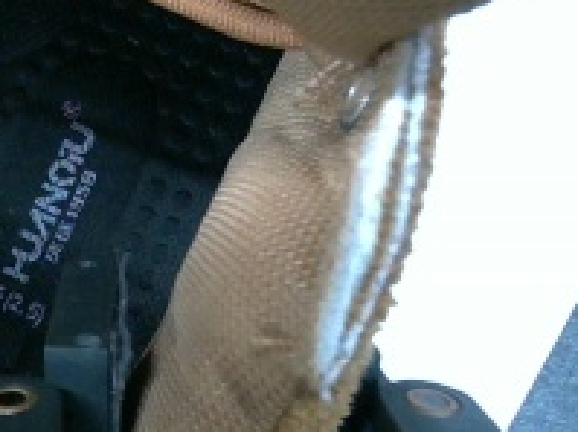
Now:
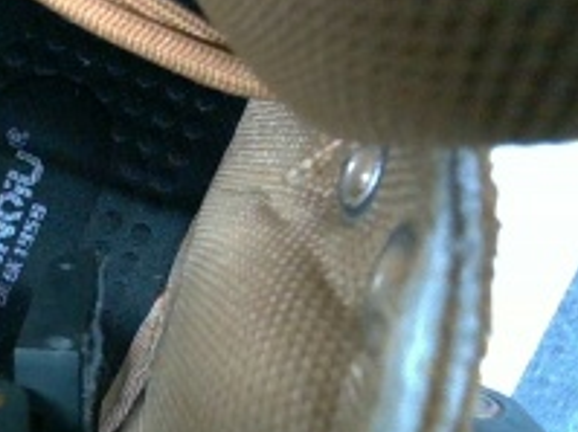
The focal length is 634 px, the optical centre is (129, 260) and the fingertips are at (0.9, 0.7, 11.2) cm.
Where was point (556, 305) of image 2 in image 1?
out of view
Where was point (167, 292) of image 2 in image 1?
[195, 242]
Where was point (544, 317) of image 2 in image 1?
[565, 316]
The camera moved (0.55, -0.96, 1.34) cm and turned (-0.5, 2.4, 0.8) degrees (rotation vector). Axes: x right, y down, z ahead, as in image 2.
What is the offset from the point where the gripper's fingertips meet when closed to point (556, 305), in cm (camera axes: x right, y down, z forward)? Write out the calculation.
In image 1: out of view, so can't triangulate
Estimated depth ≈ 20.6 cm
Right of the camera = (x - centre x) · depth / focal length = (556 - 129) · 20.6 / 634 = 13.9 cm
Down from the camera = (y - centre y) · depth / focal length = (305 - 260) · 20.6 / 634 = 1.5 cm
From the fingertips = (right, down, depth) - fingertips = (13.9, 1.5, 20.6) - (0.9, 0.7, 11.2) = (13.0, 0.8, 9.4) cm
Would closing now pinch that exact spot? no
